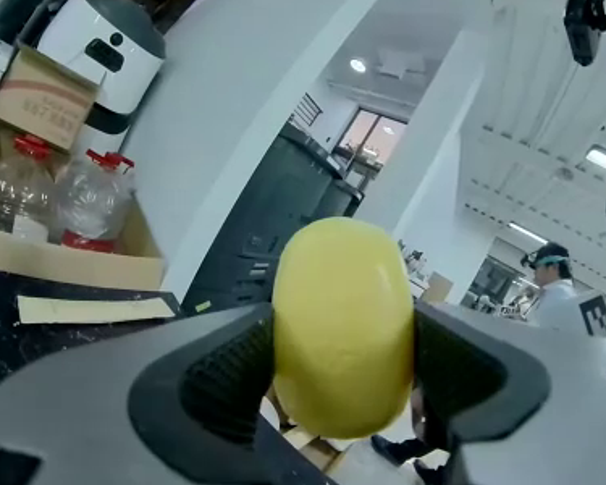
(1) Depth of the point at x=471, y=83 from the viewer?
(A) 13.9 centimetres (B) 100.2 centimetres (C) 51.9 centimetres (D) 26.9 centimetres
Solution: B
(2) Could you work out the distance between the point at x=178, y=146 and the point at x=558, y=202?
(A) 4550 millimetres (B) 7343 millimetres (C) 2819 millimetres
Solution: A
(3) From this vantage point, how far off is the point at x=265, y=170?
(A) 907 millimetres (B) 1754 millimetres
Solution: A
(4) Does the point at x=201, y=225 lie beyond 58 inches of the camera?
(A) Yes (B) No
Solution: B
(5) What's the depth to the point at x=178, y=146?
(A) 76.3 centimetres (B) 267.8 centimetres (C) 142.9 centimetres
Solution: A
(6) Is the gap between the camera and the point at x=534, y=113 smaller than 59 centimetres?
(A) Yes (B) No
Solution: B
